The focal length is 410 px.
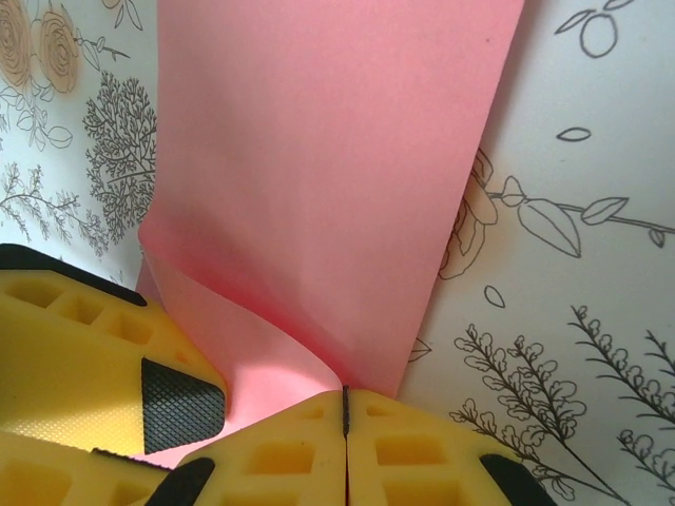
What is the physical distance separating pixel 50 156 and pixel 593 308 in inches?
7.72

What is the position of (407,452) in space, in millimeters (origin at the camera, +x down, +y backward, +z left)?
(35, -71, -12)

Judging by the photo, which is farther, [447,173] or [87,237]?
[87,237]

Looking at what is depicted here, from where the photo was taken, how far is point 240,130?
9.9 centimetres

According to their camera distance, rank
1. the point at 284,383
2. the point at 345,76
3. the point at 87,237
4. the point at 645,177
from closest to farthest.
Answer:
the point at 645,177 < the point at 345,76 < the point at 284,383 < the point at 87,237

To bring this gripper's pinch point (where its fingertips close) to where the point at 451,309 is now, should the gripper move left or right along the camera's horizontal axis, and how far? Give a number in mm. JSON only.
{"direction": "right", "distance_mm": 21}

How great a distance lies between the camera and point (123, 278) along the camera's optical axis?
155 millimetres

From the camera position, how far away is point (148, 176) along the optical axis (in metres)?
0.130

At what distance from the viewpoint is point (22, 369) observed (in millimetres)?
94

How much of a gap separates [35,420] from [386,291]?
9.0 centimetres

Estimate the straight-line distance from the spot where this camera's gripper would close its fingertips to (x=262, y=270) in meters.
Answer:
0.040

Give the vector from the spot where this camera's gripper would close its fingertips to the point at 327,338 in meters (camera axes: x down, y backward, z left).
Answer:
(-0.015, -0.005, 0.004)

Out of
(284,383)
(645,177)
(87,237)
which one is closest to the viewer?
(645,177)

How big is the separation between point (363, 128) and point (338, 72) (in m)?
0.012

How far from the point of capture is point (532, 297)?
71 mm

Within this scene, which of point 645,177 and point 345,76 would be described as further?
point 345,76

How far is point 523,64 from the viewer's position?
0.209 ft

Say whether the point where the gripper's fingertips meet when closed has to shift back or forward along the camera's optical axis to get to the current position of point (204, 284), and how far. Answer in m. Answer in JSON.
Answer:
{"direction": "forward", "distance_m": 0.028}

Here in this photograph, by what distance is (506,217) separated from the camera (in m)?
0.071

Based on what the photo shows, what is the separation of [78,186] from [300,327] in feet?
0.384

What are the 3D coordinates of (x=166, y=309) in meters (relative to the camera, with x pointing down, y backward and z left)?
(0.017, -0.122, 0.052)

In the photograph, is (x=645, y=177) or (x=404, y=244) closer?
(x=645, y=177)

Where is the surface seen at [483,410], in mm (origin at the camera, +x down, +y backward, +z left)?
(32, -82, -29)

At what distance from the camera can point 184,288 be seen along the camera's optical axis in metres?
0.123

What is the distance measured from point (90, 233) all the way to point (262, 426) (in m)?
0.130

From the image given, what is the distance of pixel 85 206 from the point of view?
159 millimetres

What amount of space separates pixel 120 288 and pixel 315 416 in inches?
2.85
